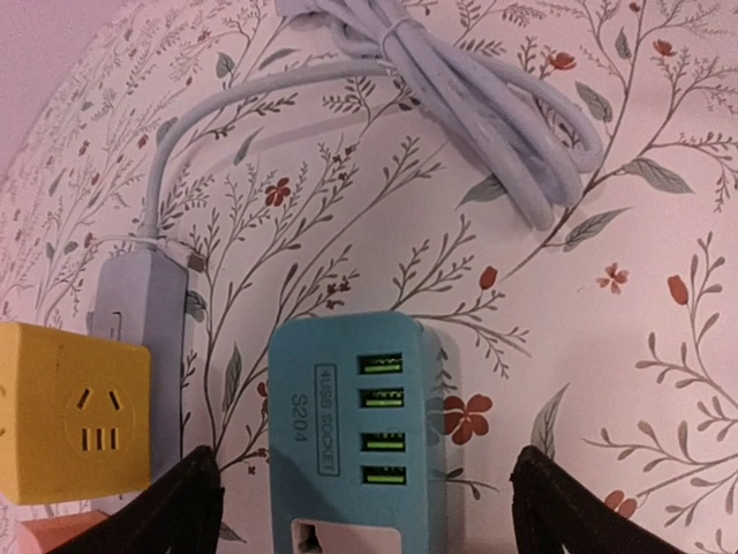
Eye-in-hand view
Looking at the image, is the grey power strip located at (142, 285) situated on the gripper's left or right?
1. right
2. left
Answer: 2
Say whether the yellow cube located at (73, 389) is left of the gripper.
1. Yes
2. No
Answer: 1
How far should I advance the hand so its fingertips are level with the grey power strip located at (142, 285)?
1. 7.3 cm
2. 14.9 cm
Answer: 1
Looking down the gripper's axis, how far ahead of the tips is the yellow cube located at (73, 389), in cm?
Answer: 1.3 cm.
